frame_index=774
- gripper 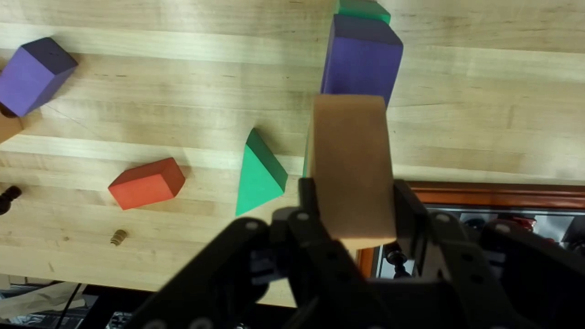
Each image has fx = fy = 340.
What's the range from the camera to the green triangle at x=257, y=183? 0.367 meters.
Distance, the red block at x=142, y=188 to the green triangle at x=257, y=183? 0.137 meters.
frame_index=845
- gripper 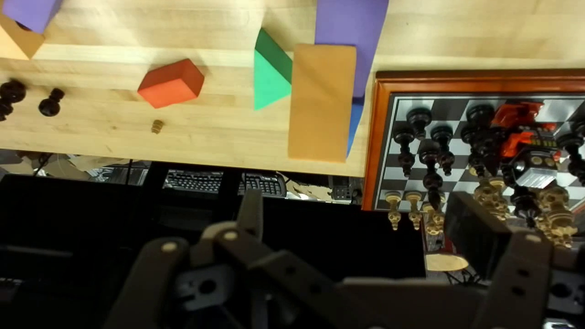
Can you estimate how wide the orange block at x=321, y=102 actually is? 0.038 meters.
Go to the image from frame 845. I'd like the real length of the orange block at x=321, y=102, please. 0.071 meters.
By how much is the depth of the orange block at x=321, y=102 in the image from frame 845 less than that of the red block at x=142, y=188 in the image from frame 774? 0.182 meters.
